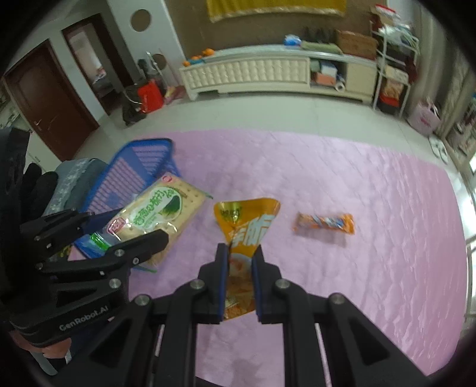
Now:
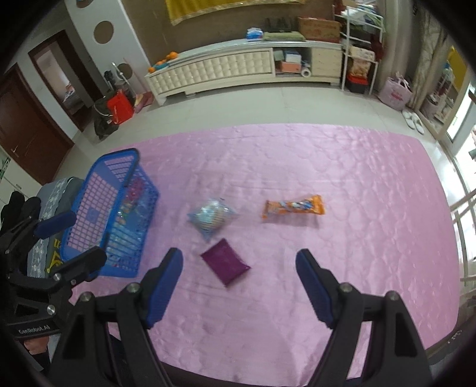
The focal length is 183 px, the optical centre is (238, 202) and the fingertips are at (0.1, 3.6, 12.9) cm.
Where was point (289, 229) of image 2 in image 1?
[318, 245]
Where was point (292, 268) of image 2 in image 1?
[315, 284]
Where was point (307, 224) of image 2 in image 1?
[335, 242]
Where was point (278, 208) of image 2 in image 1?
[311, 222]
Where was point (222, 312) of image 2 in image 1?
[237, 320]
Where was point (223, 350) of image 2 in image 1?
[231, 358]
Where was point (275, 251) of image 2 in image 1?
[301, 265]
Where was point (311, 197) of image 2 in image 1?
[343, 215]
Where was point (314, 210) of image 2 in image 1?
[344, 229]
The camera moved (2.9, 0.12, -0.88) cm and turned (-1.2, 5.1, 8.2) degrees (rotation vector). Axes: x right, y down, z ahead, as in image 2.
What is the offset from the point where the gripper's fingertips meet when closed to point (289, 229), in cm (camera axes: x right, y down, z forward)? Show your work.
In image 1: (318, 245)
Lens distortion: too large to triangulate
Estimated depth ≈ 30.8 cm
Right of the camera ≈ 8.9 cm
Down from the camera ≈ 4.8 cm
Offset = (right, down, depth) − fingertips = (8.9, 4.8, 30.8) − (0.1, 3.6, 12.9) = (8.8, 1.2, 17.9) cm
Between the fingers? no
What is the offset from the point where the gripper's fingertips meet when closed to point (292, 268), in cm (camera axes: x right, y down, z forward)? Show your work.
In image 1: (315, 284)
Lens distortion: too large to triangulate
Estimated depth ≈ 27.6 cm
Right of the camera ≈ 8.8 cm
Down from the camera ≈ 10.8 cm
Offset = (right, down, depth) − fingertips = (8.8, 10.8, 27.6) − (0.1, 3.6, 12.9) = (8.7, 7.2, 14.7) cm
Between the fingers? no
